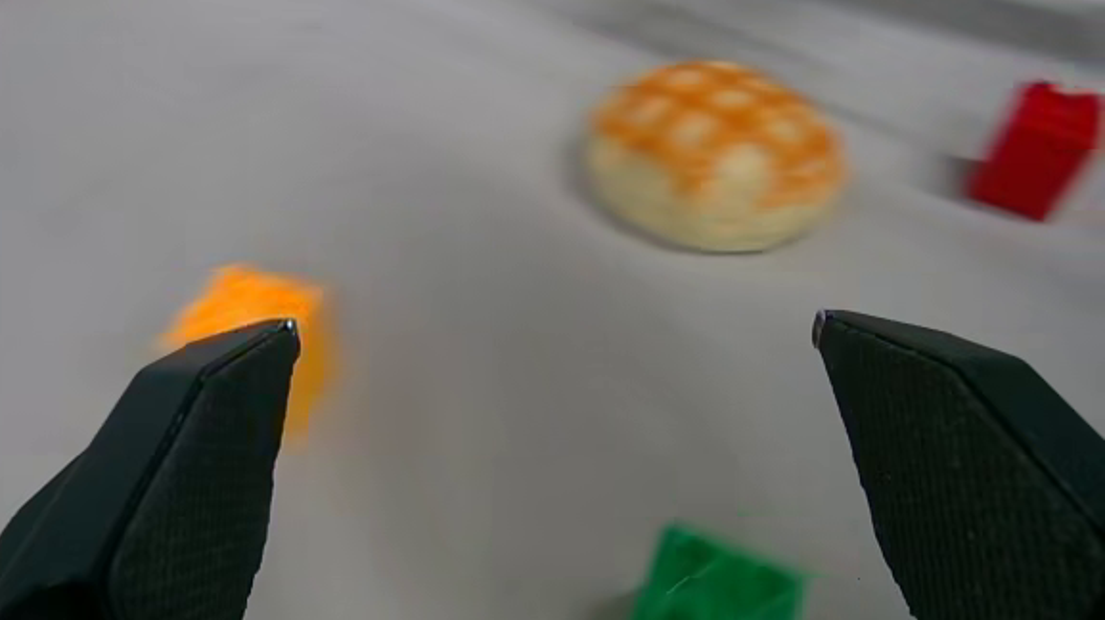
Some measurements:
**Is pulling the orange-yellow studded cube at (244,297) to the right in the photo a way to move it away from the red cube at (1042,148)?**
No

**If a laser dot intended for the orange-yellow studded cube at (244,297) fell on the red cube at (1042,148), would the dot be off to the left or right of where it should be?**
Right

